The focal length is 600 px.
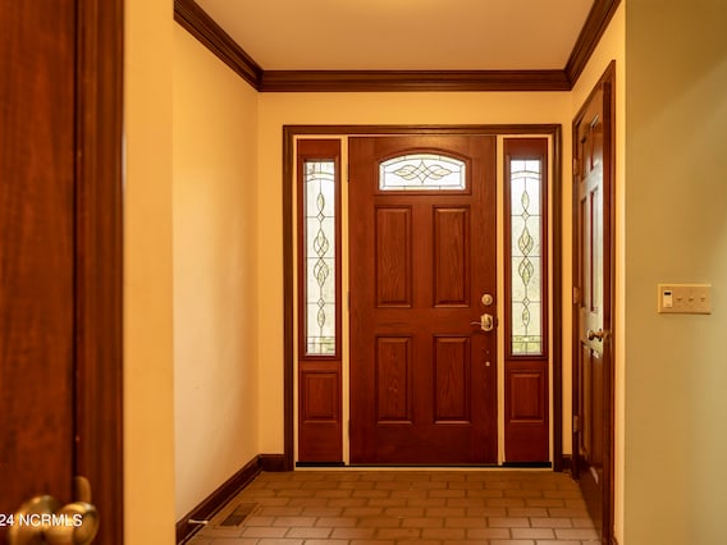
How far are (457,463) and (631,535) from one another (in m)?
1.61

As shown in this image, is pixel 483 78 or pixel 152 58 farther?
pixel 483 78

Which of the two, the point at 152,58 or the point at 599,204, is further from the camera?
the point at 599,204

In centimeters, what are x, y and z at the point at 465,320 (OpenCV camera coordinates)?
(67, 32, 392)

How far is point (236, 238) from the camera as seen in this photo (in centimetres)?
361

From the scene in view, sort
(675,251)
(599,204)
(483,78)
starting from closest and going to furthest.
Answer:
(675,251), (599,204), (483,78)

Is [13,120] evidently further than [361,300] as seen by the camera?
No

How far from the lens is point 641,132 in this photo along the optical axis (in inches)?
93.9

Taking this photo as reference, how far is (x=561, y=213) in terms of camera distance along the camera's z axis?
383 cm

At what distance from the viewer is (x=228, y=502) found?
3449 millimetres

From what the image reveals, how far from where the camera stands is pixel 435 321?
3931 millimetres

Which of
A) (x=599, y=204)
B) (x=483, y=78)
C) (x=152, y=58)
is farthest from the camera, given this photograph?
(x=483, y=78)

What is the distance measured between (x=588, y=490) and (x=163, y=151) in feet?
9.78

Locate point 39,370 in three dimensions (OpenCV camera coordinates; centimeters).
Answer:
(-41, 12, 77)

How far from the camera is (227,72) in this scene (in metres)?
3.46

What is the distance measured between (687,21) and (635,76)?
290mm

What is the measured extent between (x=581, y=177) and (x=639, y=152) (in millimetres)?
1087

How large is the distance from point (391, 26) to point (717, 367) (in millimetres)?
2280

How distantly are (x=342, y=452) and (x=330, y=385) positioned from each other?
1.47 feet

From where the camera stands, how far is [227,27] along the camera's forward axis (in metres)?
3.25

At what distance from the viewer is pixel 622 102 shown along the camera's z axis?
2.46 metres

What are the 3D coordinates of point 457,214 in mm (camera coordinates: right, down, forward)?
(619, -383, 3912)

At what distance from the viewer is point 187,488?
296cm
